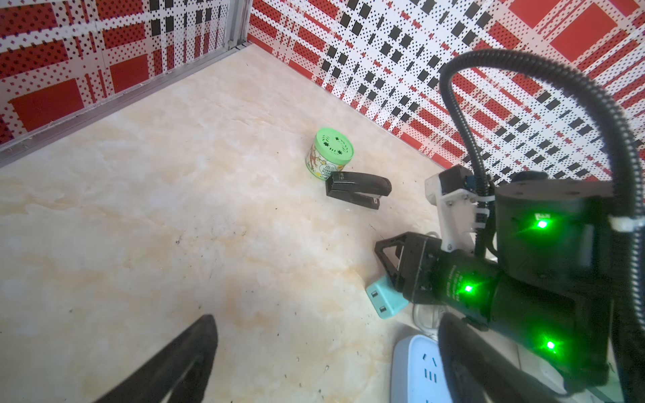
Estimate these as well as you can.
(1) The boxy teal plastic plug near column 385, row 298 and the spot at pixel column 539, row 225: which one is nearer to the camera?
Solution: Going with the spot at pixel column 539, row 225.
(2) How far into the scene is the spot at pixel column 447, row 334, counting from the camera (millimeters)?
Solution: About 87 mm.
(3) the spot at pixel column 527, row 294 further from lens than the spot at pixel column 316, row 150
Return a boolean.
Solution: false
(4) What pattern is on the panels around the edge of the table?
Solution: They have a red, white and black plaid pattern.
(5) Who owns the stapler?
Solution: The photo doesn't show who owns the stapler, so I can't tell.
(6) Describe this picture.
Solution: A black robot arm with glowing green lights reaches over a cream tabletop holding a black stapler, a small container with a green lid, a teal boxy object and a white object at the bottom edge, with plaid panels behind.
(7) How far does the spot at pixel column 152, row 127 lie from the point of view of this shot (millimeters)?
Solution: Depth: 289 mm.
